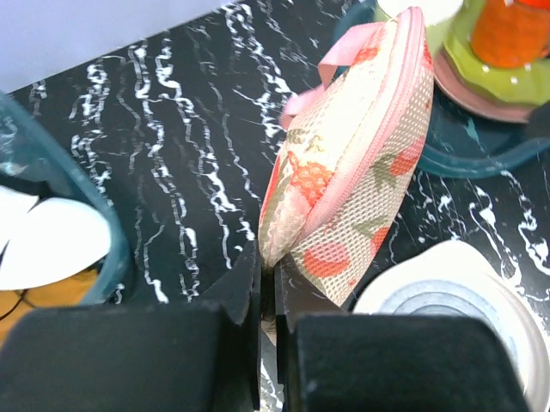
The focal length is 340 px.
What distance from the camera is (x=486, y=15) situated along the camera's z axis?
368 mm

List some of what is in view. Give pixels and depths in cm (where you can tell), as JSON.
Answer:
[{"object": "pink band", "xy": [340, 55]}, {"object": "bag", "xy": [352, 172], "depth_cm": 10.6}]

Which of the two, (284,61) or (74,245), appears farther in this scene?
(284,61)

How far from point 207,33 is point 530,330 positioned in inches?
21.93

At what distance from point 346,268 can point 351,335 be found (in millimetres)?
130

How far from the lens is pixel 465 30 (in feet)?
1.38

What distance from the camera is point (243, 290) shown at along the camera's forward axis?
90mm

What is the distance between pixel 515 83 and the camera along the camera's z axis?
0.40 metres

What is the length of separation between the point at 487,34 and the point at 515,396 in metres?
0.47

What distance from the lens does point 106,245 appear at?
39.8 cm

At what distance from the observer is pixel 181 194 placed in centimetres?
43.5

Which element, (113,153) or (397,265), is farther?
(113,153)

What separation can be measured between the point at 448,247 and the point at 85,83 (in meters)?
0.56

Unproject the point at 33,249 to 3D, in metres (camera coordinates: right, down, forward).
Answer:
(-0.285, 0.047, 0.389)

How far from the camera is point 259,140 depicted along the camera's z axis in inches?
17.47

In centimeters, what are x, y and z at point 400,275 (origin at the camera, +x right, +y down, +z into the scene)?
(13.1, 7.1, 35.5)

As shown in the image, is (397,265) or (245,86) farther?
(245,86)

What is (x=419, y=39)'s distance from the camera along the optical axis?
11.2cm
